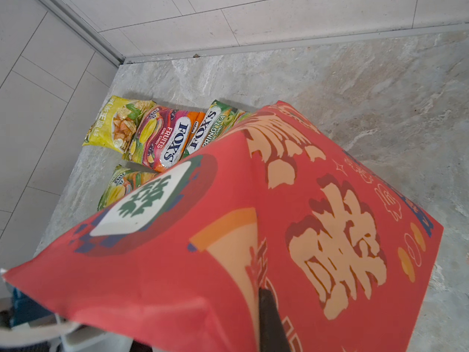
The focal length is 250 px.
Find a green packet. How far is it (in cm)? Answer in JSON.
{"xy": [219, 117], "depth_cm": 44.8}
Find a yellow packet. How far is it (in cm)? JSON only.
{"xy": [112, 130], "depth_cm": 53.7}
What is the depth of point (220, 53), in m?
0.560
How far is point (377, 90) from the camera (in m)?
0.386
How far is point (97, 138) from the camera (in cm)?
55.0
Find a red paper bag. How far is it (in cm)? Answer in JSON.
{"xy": [269, 212], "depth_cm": 12.6}
